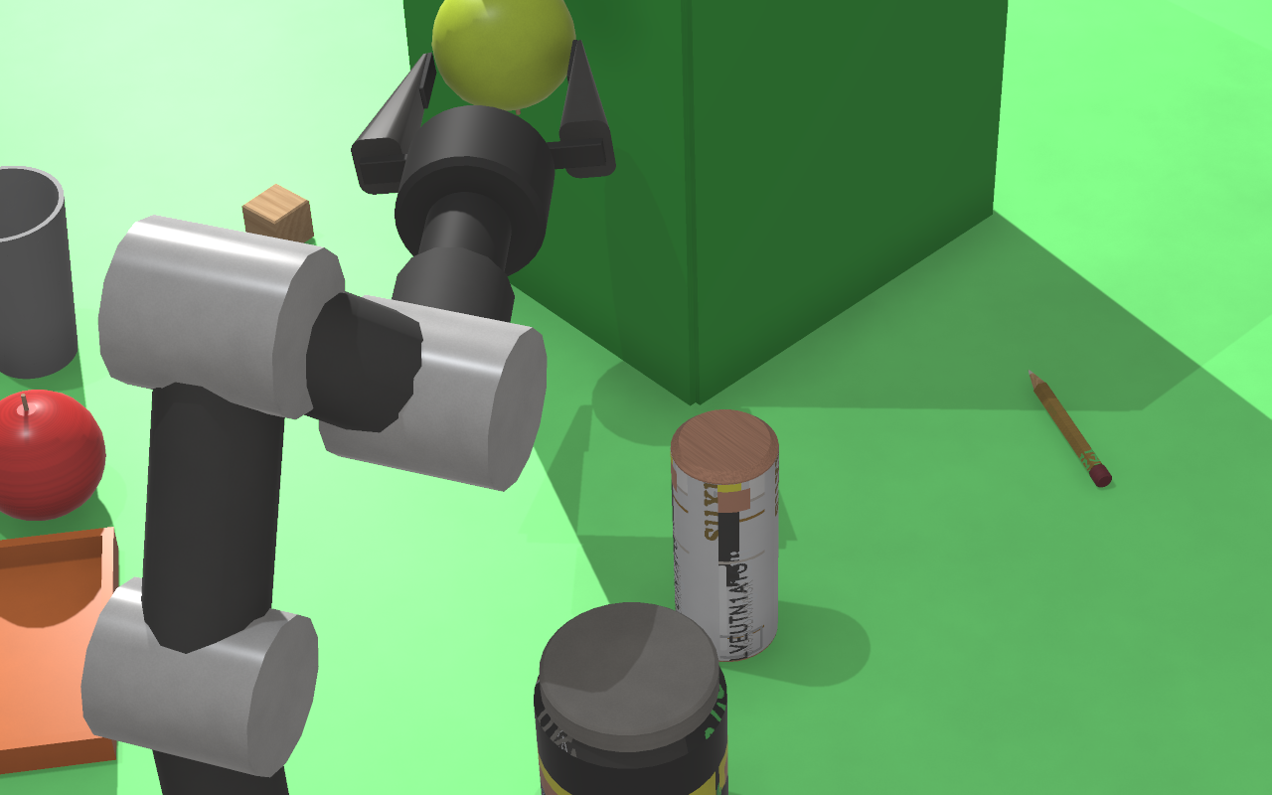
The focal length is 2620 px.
The estimated depth of the surface at (x=857, y=430) from the camera is 5 ft.
Along the camera's viewing axis, the pencil at (x=1070, y=432) is 5 ft out.
The direct distance between the can at (x=726, y=529) and the pencil at (x=1070, y=432) works out to 1 ft.
The distance from the camera to the can at (x=726, y=529) is 4 ft.
The camera is separated from the jar at (x=631, y=706) by 4 ft.
Of the surface at (x=1181, y=764) and the block at (x=279, y=215), the more distant from the viewpoint is the block at (x=279, y=215).
A straight line from the surface at (x=851, y=189) to the block at (x=279, y=215) would be 1 ft long.
Between the surface at (x=45, y=176) and the jar at (x=631, y=706), the distance is 2 ft.
